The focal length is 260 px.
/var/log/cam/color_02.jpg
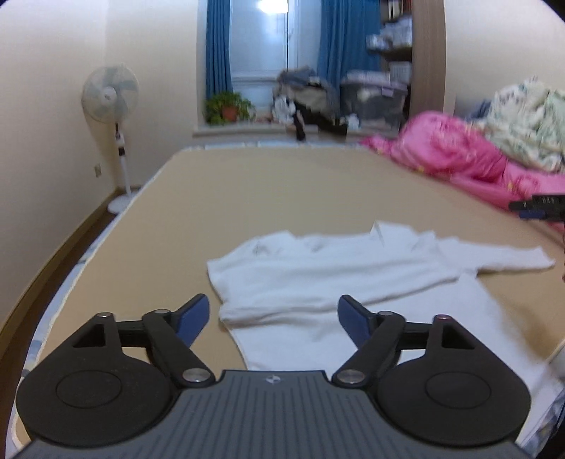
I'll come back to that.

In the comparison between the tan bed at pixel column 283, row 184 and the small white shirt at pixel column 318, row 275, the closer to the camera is the small white shirt.
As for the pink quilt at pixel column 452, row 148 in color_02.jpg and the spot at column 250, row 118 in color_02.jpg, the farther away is the spot at column 250, row 118 in color_02.jpg.
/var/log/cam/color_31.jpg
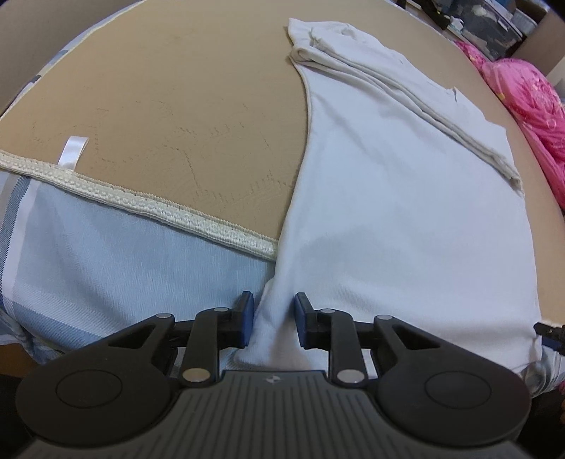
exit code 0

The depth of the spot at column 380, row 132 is 269 mm.
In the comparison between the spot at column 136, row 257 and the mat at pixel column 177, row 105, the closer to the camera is the spot at column 136, row 257.
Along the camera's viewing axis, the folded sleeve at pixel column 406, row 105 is 312 mm out.
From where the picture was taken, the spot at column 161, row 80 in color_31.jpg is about 219 mm away.
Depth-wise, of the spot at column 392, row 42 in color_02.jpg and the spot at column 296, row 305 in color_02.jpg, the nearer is the spot at column 296, row 305 in color_02.jpg.
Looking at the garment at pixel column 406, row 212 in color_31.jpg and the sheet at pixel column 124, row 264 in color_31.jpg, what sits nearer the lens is the sheet.
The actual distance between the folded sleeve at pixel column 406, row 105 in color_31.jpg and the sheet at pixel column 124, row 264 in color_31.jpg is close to 386 mm.
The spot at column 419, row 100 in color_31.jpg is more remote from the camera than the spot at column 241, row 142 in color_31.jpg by 109 mm.
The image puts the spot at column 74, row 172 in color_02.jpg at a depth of 1357 mm.
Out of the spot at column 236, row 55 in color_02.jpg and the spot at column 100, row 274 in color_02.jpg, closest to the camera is the spot at column 100, row 274 in color_02.jpg.
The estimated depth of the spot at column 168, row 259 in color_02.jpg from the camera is 474 mm.
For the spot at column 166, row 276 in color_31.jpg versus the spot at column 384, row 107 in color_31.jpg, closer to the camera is the spot at column 166, row 276 in color_31.jpg.
